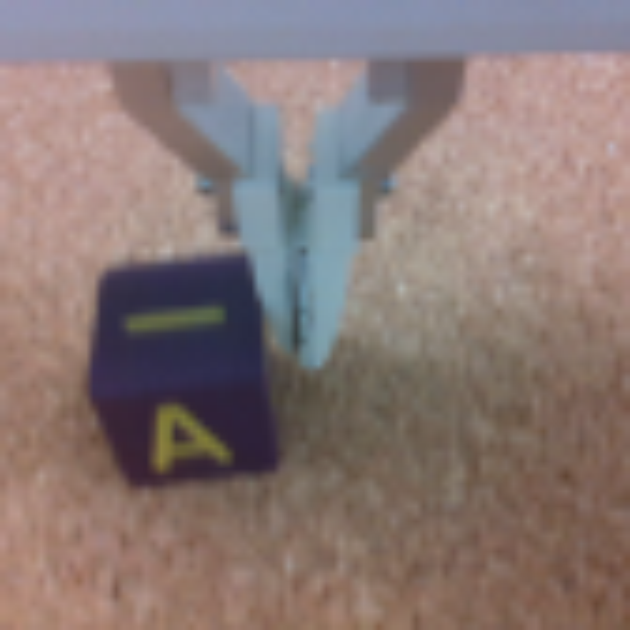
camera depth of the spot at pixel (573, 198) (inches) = 9
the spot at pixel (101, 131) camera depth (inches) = 10
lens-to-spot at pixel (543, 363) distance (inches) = 8
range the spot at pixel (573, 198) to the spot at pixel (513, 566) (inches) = 5
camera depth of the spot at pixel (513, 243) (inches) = 9
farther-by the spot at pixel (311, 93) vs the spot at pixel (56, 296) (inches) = 2
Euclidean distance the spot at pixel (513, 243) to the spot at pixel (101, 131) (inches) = 6
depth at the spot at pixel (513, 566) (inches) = 6
